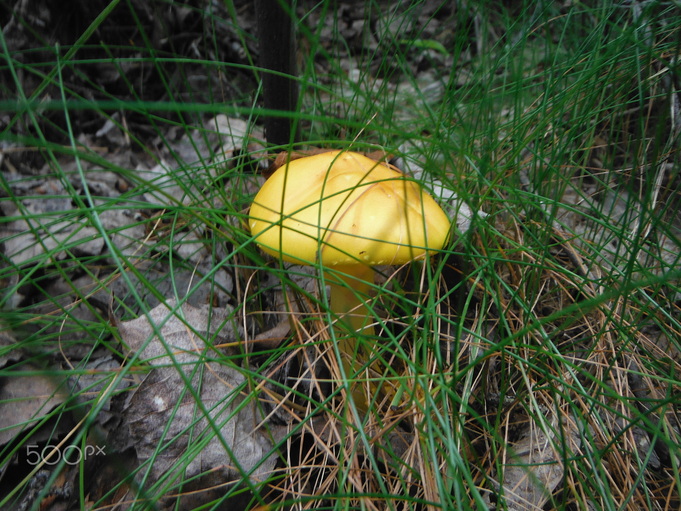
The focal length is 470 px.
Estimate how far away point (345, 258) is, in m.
0.155
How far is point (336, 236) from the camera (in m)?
0.154
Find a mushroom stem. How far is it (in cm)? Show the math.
Pixel: (352, 322)
Endpoints: (348, 265), (361, 410)
Apparent size = √((361 − 348)² + (410 − 265)²) = 146 px
True size ≈ 5.8 cm
Distance = focal length × true size / apparent size = 470 × 5.8 / 146 = 18.7 cm
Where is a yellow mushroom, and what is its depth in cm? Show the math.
Pixel: (347, 230)
Endpoints: (301, 159), (375, 388)
Apparent size = √((375 − 301)² + (388 − 159)²) = 241 px
True size ≈ 8.2 cm
Distance = focal length × true size / apparent size = 470 × 8.2 / 241 = 16.0 cm
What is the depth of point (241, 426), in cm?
17.6
